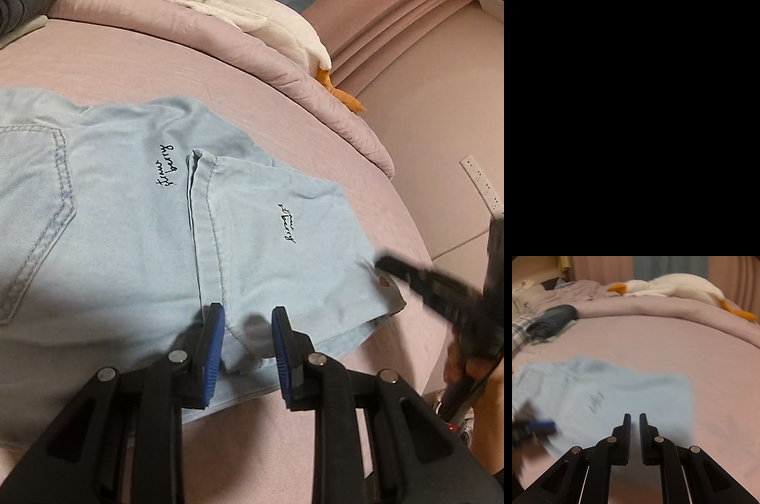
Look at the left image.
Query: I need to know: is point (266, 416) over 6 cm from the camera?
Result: Yes.
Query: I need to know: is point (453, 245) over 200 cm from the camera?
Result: No.
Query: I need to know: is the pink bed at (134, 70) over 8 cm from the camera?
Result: Yes.
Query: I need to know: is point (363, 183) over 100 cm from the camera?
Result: No.
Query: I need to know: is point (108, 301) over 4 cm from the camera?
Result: Yes.
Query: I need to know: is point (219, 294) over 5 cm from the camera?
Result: Yes.
